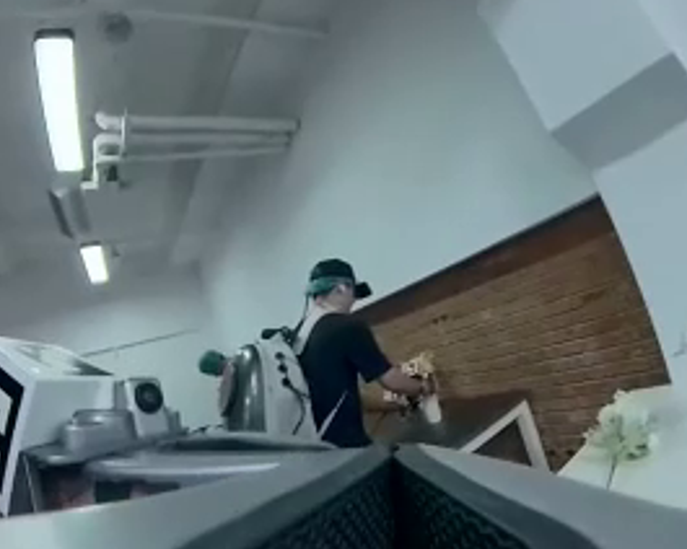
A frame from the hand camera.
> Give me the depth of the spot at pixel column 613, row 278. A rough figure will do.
1.1 meters
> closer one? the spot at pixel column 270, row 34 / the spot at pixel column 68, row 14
the spot at pixel column 68, row 14
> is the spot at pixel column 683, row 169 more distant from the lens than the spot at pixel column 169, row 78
nope
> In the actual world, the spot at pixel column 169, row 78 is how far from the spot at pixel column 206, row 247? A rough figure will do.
2.4 meters
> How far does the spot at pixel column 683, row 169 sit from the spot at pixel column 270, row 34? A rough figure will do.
2.0 meters
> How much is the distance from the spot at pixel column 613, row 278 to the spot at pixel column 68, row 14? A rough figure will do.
2.4 meters
